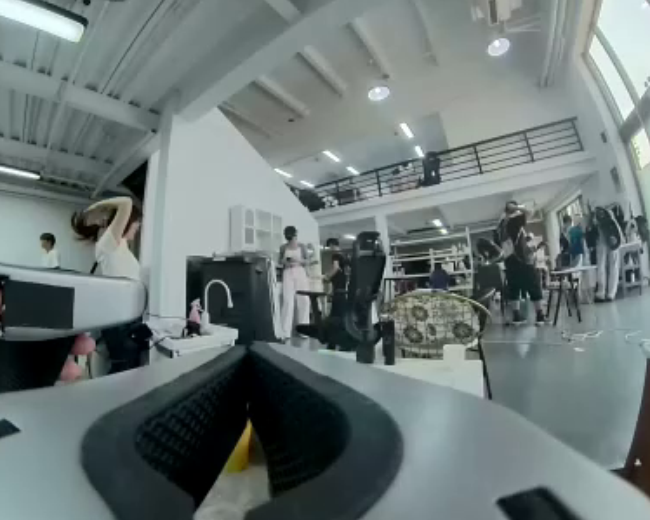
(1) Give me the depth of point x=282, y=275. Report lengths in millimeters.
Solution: 3796 mm
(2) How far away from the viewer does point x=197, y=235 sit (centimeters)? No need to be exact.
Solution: 305 cm
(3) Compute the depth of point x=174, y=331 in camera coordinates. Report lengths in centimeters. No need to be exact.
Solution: 145 cm
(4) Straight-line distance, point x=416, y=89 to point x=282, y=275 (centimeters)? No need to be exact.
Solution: 553 cm
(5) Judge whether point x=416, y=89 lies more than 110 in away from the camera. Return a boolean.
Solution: True
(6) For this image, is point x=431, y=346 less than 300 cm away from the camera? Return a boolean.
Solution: True
